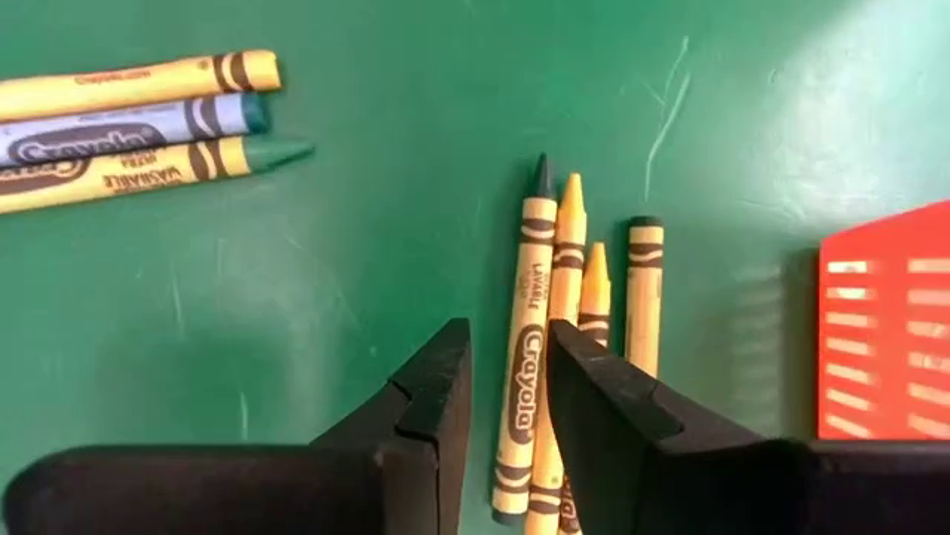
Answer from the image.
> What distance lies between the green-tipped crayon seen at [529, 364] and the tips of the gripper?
Approximately 11 millimetres.
